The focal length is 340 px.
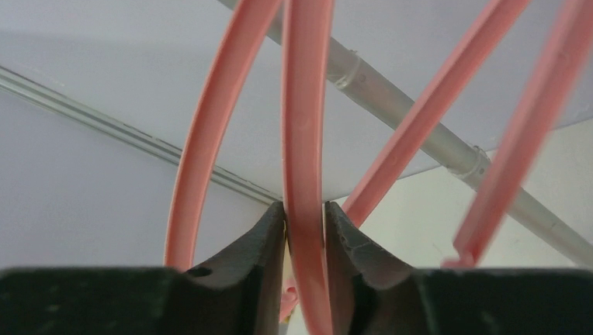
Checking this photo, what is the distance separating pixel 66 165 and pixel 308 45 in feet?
2.483

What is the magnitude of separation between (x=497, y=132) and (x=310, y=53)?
0.480m

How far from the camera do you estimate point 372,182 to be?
0.204 m

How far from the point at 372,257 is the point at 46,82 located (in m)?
0.819

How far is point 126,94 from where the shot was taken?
660 mm

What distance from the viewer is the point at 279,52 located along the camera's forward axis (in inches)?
18.61

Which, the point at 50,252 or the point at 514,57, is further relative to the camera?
the point at 50,252

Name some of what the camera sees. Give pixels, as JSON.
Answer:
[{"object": "pink plastic hanger", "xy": [303, 98]}]

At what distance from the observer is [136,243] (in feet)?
2.413

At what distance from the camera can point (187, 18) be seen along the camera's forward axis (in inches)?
18.04

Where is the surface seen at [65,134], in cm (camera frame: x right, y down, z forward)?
(-48.4, -6.9, 71.6)

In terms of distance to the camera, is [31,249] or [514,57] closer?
[514,57]

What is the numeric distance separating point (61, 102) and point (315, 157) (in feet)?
2.557

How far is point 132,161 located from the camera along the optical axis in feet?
2.531

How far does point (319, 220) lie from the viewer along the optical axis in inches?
5.15

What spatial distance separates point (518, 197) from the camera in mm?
254

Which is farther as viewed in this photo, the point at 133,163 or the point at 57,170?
the point at 133,163

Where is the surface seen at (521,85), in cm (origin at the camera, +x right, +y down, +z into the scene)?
(28.4, -10.3, 41.1)
